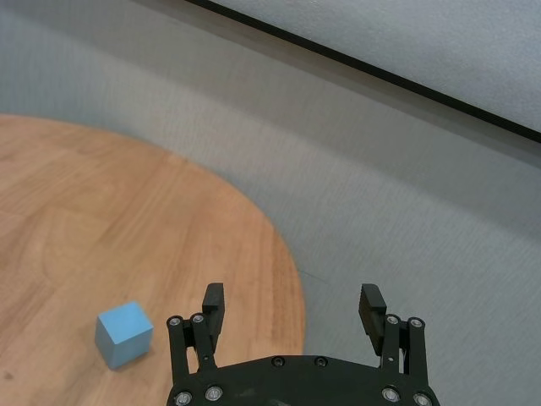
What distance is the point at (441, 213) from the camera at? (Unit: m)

0.512 metres.

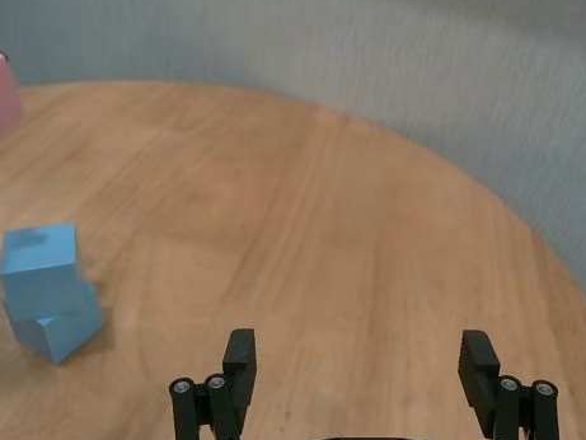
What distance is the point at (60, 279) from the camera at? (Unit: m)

0.230 metres.

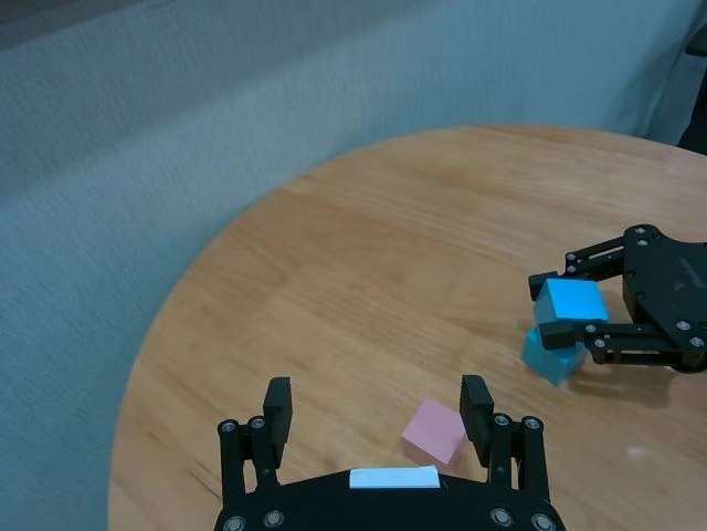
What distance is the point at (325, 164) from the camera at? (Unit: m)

0.514 metres.

